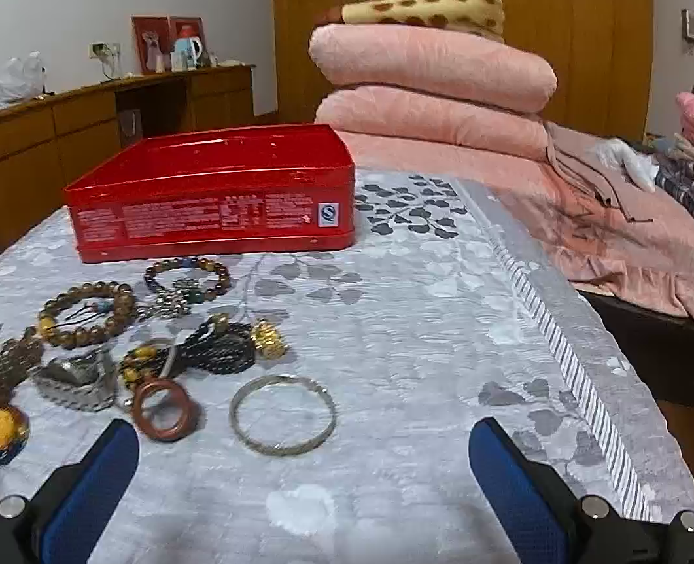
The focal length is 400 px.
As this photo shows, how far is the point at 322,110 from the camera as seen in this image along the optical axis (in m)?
1.04

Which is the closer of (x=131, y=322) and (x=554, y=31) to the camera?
(x=131, y=322)

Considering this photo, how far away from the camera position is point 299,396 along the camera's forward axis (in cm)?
18.8

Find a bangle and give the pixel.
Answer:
(283, 413)

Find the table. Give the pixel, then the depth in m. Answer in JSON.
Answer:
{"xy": [401, 538], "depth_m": 0.124}

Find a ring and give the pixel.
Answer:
[165,406]

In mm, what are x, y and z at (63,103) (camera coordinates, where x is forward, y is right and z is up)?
(1286, -1177, 803)

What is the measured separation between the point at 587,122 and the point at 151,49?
10.913 ft

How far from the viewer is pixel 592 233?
2.453 feet

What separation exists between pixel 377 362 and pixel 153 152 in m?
0.42

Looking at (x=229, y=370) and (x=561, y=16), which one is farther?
(x=561, y=16)

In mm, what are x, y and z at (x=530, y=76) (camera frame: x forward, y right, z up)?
(821, 459, 505)

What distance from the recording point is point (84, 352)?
0.662 feet

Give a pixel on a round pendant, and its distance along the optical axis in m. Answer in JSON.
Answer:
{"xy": [2, 430], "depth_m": 0.134}

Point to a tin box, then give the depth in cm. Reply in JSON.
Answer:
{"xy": [210, 210], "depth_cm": 29.4}

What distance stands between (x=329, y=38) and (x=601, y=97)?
9.338ft

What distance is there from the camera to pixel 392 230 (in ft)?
1.18

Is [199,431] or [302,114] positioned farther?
[302,114]

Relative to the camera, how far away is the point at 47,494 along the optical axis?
58 mm

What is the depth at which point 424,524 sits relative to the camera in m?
0.13

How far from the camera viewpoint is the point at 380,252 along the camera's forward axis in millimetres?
323

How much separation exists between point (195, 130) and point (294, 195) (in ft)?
7.43
